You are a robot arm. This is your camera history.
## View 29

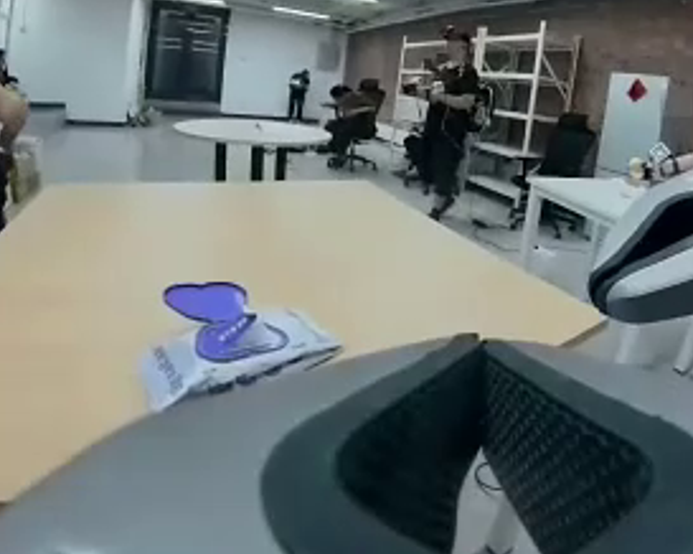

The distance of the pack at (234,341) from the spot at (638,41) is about 413 cm.
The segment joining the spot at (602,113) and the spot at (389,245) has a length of 364 cm.
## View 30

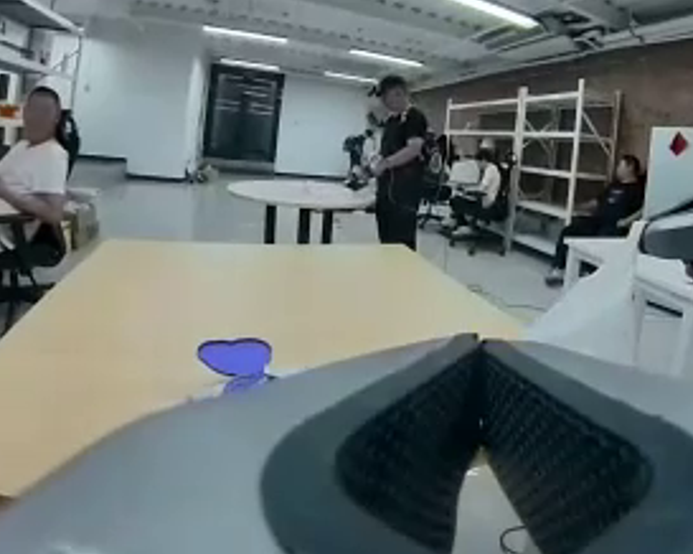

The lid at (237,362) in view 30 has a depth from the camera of 62 cm.
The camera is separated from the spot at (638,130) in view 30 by 298 cm.
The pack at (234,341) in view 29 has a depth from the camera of 49 cm.
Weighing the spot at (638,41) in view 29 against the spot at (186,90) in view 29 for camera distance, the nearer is the spot at (638,41) in view 29.
